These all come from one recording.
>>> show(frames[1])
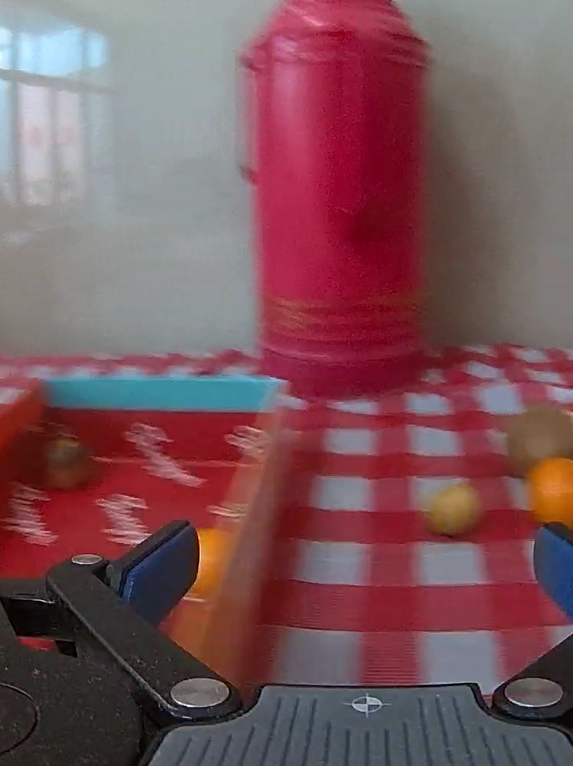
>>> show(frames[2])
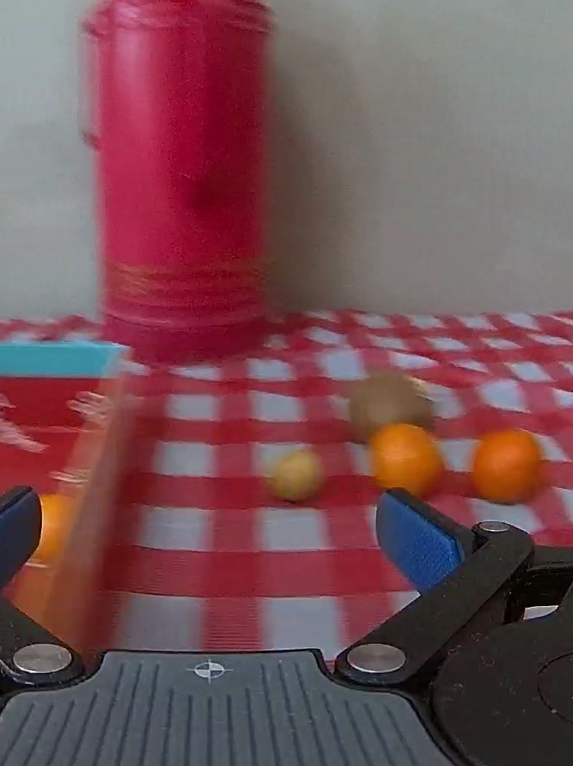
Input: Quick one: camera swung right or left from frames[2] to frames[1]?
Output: left
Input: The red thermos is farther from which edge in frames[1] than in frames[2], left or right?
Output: left
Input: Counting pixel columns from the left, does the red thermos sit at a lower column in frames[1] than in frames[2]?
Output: no
